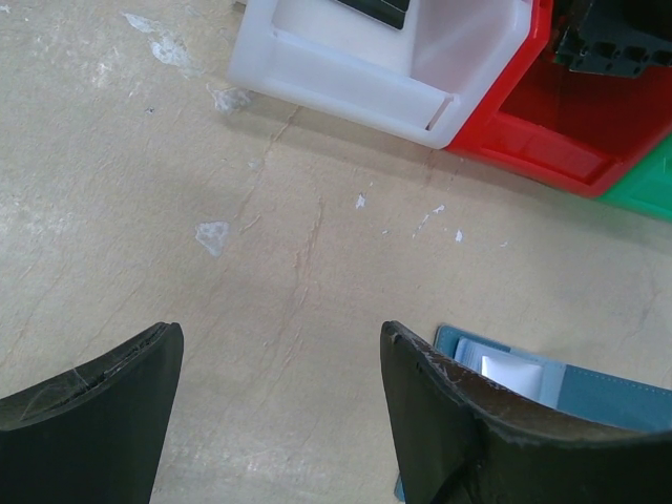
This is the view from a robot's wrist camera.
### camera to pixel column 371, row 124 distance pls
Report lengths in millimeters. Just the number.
224

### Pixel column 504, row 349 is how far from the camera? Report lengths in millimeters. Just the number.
291

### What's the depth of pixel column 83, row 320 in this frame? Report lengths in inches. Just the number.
7.5

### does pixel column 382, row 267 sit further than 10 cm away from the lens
yes

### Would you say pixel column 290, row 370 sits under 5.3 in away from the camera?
no

